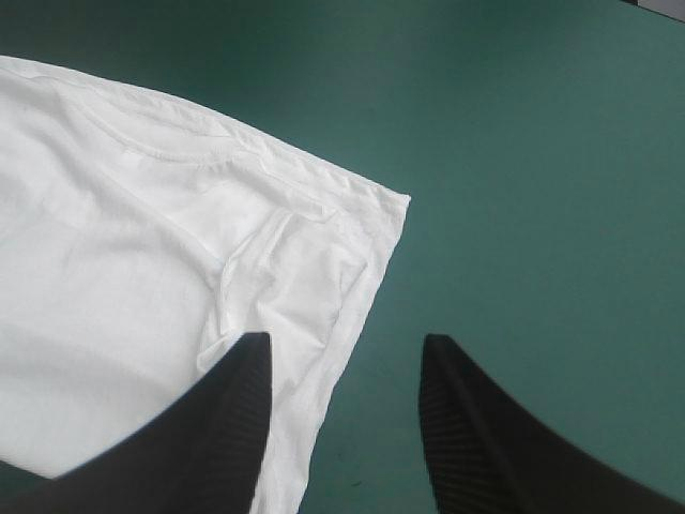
What distance separates point (575,91) from the camera?
522 mm
Please compute the straight-line distance between point (575,91) and point (443,70).
131 mm
What is the distance between the camera and point (28,148)?
437 mm
I want to know how far point (650,403) is from the camera.
424 mm
How far into the scene is point (568,99), counting from the camera?
518 mm
Please report the distance between the lens and point (545,299).
446 mm
What is the distance between point (28,148) and point (128,76), measured point to point?
104 mm
Could you estimate how far point (128,76) is from the camera?
474 mm
